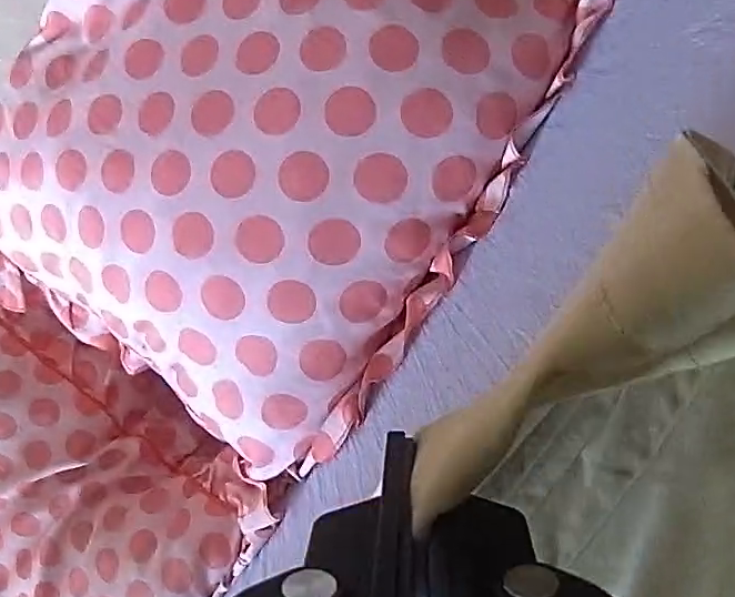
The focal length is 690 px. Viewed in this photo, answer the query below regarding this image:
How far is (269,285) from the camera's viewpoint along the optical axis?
1.257ft

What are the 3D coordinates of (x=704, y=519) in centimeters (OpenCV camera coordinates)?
(7.5, 5.1, 13.6)

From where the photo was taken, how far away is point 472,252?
368 mm

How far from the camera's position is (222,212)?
0.38 metres

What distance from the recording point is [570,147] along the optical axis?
0.32 meters

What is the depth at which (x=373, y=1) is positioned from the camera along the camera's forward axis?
0.36 meters

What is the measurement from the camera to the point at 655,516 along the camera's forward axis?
15.2cm

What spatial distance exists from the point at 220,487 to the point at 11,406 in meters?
0.20

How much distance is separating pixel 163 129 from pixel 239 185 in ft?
0.21

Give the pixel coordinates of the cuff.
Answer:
(708, 266)

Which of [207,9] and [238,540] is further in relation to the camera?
[238,540]

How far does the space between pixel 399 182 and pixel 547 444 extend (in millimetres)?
191

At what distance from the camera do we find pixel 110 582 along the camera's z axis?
48.8cm

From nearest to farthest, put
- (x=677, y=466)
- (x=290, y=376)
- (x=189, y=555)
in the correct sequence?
(x=677, y=466)
(x=290, y=376)
(x=189, y=555)

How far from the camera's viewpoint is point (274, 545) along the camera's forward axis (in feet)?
1.42

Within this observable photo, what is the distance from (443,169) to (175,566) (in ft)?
1.14

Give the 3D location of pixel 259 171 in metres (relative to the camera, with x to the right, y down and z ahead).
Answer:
(-0.060, -0.069, 0.369)

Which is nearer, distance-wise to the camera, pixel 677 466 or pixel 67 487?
pixel 677 466
